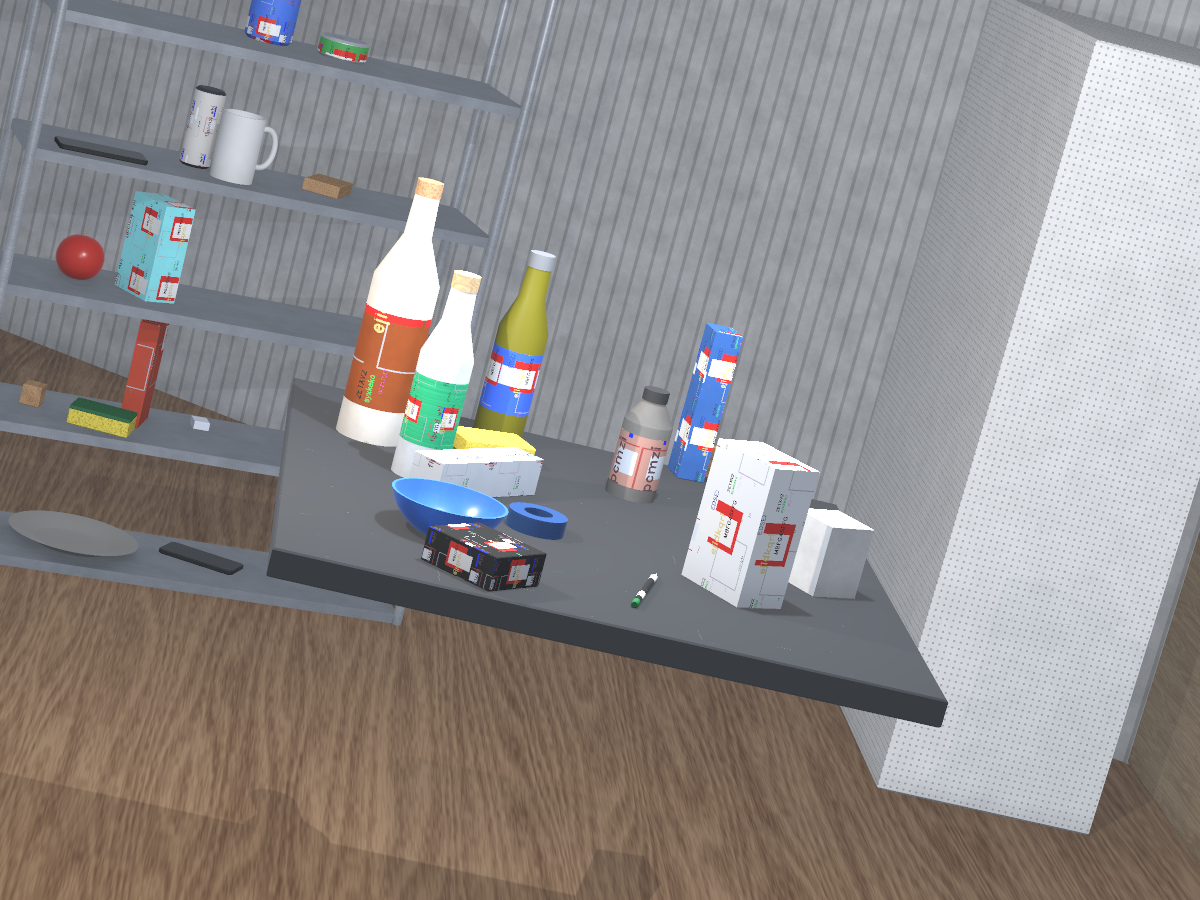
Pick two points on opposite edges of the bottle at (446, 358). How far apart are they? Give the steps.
True size ≈ 19.9 cm
Endpoints: (423, 449), (468, 272)
Size in pixels = √((468 − 423)² + (449 − 272)²) = 183 px
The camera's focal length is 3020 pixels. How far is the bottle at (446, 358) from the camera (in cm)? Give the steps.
Distance = focal length × true size / size in pixels = 3020 × 19.9 / 183 = 328.4 cm
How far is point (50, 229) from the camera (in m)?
6.623
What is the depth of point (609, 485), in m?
3.473
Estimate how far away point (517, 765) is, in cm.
476.1
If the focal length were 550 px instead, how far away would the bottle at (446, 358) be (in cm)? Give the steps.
Distance = focal length × true size / size in pixels = 550 × 19.9 / 183 = 59.8 cm
